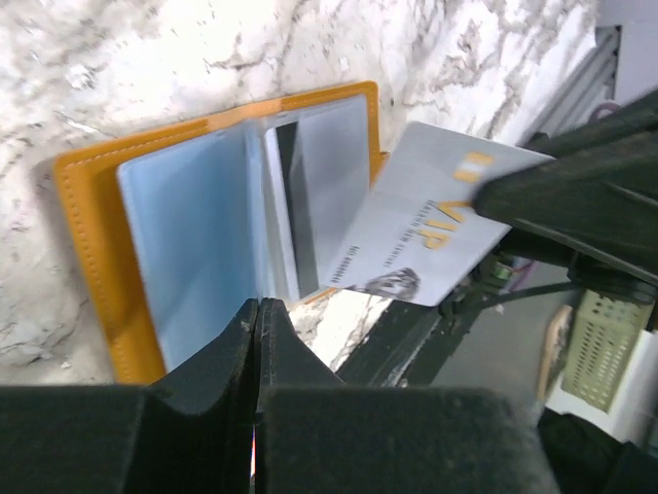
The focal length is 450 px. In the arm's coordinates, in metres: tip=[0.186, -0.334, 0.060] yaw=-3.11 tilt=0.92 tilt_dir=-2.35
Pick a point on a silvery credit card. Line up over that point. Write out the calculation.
Silvery credit card: pixel (418, 239)
Going straight down, the gripper lands at: (193, 278)
Offset right in the image ≈ 0.059 m
Offset up in the image ≈ 0.017 m
Image right, in the arm's axes = (cos(yaw), sin(yaw)) = (cos(-3.11), sin(-3.11)) = (-1.000, -0.032)
Image up, in the arm's axes = (-sin(yaw), cos(yaw)) = (0.032, -1.000)
Move = offset right × image right + offset up × image up = 0.059 × (-1.000, -0.032) + 0.017 × (0.032, -1.000) = (-0.058, -0.019) m
Goal = tip + move = (0.186, -0.334) + (-0.058, -0.019) = (0.128, -0.353) m
Distance to move = √((-0.058)² + (-0.019)²) = 0.061 m
Lined up before the move (within 0.02 m)? 0.061 ≥ 0.02, so no
